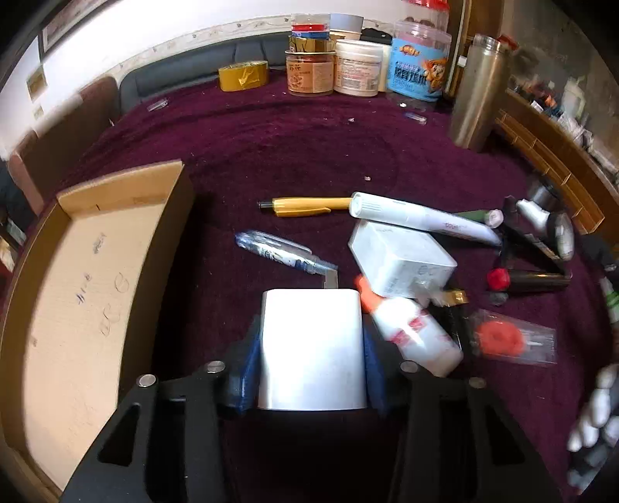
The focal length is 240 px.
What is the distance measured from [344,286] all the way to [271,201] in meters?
0.08

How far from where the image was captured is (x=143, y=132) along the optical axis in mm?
286

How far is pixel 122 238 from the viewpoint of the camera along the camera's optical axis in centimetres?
15.7

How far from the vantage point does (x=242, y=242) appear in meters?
0.15

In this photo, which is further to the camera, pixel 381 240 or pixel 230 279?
pixel 230 279

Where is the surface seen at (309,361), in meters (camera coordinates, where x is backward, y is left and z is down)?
(-0.092, 0.001, 0.041)

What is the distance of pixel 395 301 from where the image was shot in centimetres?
11.1

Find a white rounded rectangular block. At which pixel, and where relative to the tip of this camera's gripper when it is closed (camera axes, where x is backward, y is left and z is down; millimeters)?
(312, 344), offset (35, -1, 1)

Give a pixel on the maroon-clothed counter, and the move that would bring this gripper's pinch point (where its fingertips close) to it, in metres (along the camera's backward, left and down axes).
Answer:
(271, 147), offset (-0.098, 0.041, -0.155)

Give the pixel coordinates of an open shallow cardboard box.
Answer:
(77, 294)

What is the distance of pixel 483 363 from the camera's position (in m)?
0.11

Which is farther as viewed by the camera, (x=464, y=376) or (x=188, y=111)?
(x=188, y=111)

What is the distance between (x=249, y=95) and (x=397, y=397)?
46.8cm

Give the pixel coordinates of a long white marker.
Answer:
(421, 219)

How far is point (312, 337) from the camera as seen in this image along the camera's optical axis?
0.10m

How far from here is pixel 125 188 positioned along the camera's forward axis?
0.16 meters

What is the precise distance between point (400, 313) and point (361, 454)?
77 millimetres

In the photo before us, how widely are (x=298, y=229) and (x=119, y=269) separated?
0.475 feet

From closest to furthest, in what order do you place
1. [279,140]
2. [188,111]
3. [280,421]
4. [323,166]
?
[280,421] → [323,166] → [279,140] → [188,111]

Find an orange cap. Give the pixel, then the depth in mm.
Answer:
(368, 296), 118 mm

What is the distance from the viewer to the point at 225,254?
15.4cm

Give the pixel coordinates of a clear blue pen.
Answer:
[284,254]

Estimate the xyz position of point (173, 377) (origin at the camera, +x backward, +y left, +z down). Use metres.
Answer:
(-0.107, 0.078, 0.066)
